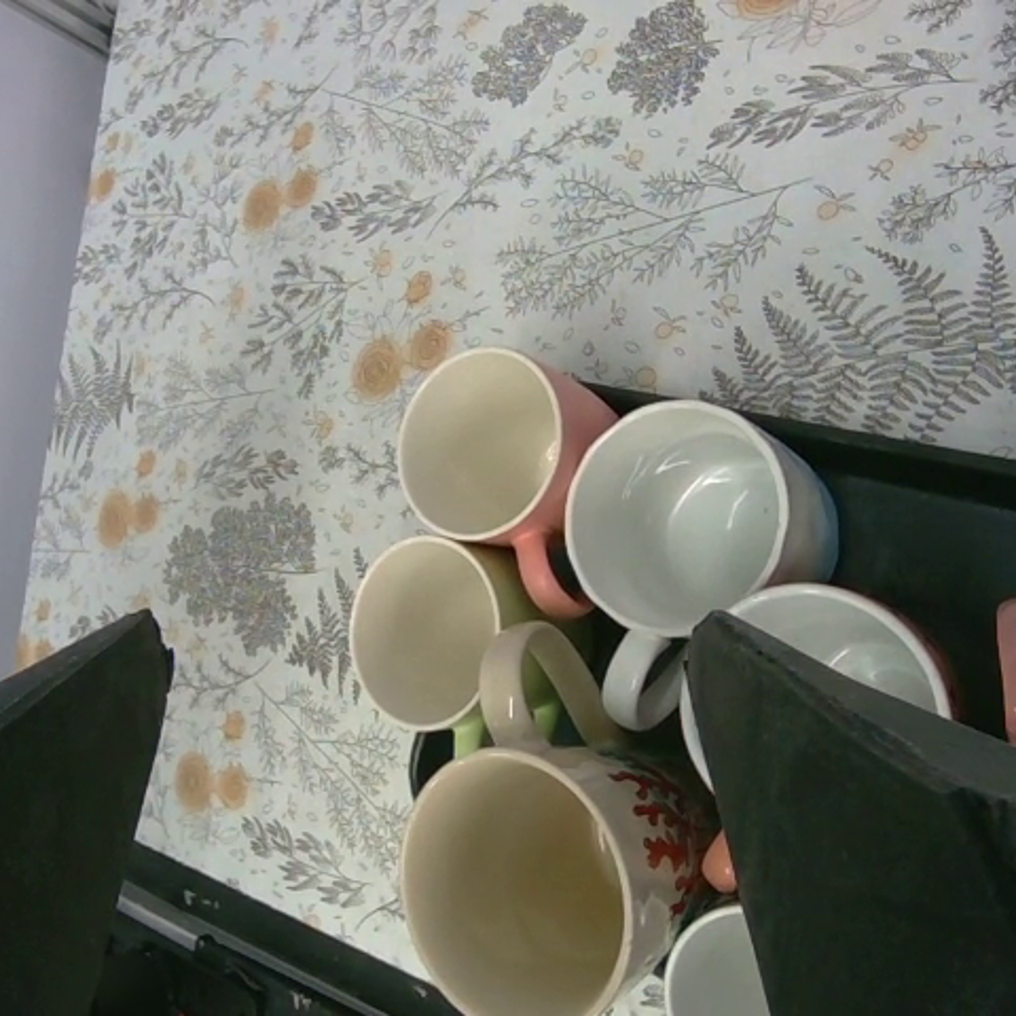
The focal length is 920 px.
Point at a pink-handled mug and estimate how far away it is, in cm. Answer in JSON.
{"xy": [504, 422], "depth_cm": 43.1}
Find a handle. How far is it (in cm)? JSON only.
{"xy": [636, 699], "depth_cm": 34.8}
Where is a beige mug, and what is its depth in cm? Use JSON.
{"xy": [555, 841], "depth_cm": 35.6}
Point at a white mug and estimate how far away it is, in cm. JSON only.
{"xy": [699, 517], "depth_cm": 41.2}
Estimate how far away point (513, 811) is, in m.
0.342
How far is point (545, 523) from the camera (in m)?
0.371
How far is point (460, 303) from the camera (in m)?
0.528
